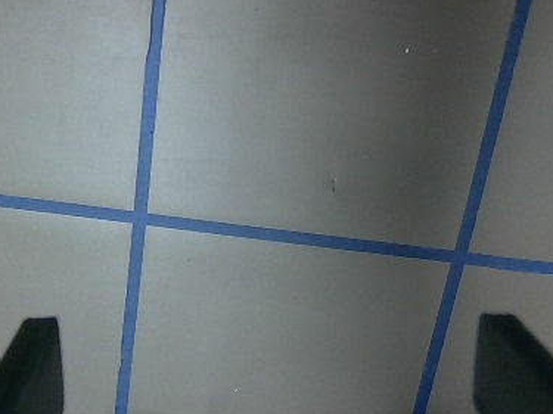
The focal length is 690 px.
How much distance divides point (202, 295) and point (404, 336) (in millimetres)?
160

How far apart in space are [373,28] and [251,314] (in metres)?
0.234

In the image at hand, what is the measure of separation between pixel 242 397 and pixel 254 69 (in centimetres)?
26.8

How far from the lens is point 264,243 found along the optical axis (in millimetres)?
520

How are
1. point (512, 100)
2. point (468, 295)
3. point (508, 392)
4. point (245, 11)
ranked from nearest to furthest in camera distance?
point (508, 392), point (245, 11), point (512, 100), point (468, 295)

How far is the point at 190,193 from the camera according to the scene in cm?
50.2

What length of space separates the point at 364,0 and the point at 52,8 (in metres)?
0.210

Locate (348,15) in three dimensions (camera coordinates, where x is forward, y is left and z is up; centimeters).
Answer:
(45.9, -4.8, 12.8)

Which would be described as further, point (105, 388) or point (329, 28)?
point (105, 388)

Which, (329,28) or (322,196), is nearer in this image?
(329,28)

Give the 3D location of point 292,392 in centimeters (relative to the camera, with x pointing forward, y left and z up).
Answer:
(57.0, -1.2, -14.9)

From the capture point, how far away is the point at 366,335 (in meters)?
0.553

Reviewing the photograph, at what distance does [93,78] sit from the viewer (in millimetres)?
467

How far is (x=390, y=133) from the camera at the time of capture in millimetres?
492

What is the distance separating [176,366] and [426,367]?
0.198m

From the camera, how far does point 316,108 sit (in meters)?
0.482

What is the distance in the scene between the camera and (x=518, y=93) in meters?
0.485

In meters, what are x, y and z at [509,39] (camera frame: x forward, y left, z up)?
(0.471, -0.156, 0.113)

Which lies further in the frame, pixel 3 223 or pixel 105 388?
pixel 105 388

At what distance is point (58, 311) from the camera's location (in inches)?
21.03

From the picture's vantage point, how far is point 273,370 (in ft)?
1.842

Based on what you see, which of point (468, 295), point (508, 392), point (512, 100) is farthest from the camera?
point (468, 295)

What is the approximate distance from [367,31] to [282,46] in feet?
0.190
